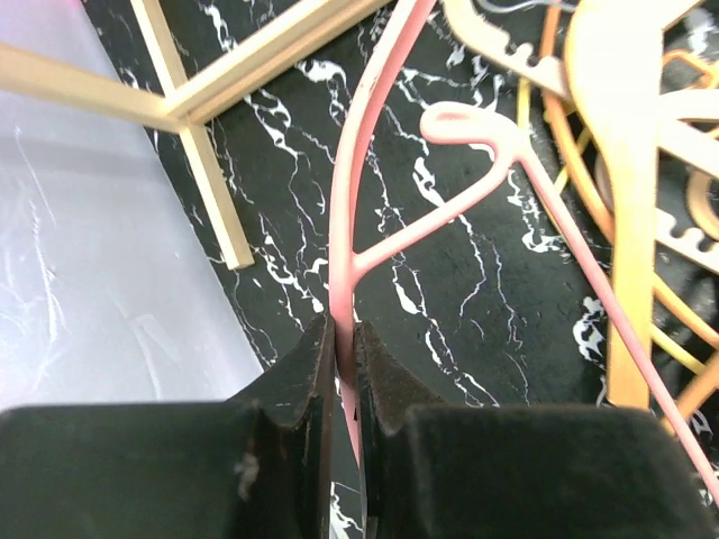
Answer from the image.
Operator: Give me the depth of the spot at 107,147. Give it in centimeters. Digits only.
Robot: 38
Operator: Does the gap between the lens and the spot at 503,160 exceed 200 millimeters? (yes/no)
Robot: no
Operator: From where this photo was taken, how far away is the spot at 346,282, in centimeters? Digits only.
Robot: 13
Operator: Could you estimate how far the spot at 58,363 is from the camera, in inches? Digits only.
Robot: 11
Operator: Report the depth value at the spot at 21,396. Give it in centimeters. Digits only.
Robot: 25
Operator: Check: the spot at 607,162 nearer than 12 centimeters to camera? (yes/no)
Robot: no
